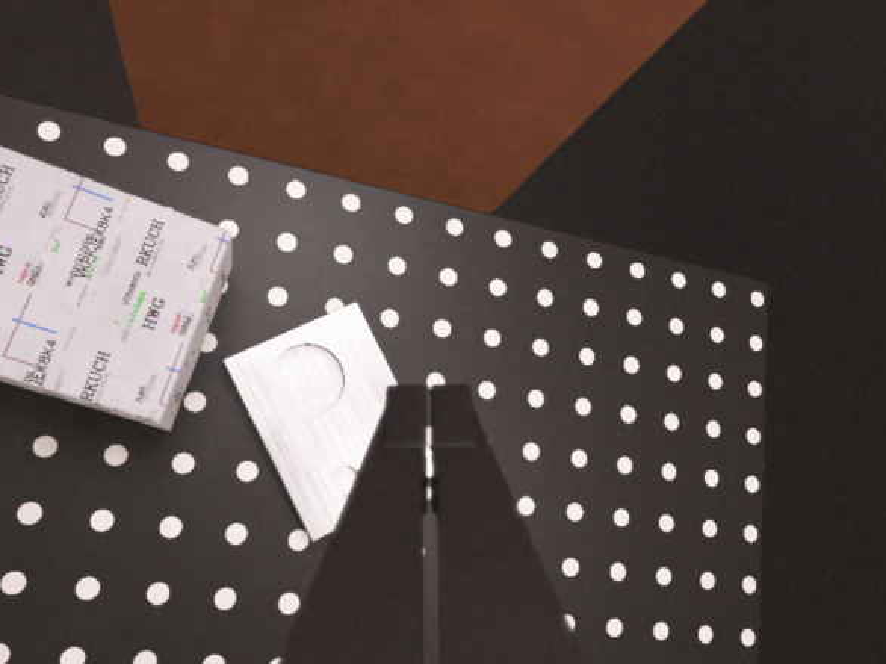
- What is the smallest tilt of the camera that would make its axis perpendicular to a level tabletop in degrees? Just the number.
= 21
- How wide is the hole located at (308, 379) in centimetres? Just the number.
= 5
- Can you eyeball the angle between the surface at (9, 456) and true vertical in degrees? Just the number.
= 90
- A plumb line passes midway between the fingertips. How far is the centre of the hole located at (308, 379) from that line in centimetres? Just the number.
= 5
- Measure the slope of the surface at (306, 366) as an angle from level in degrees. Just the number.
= 0
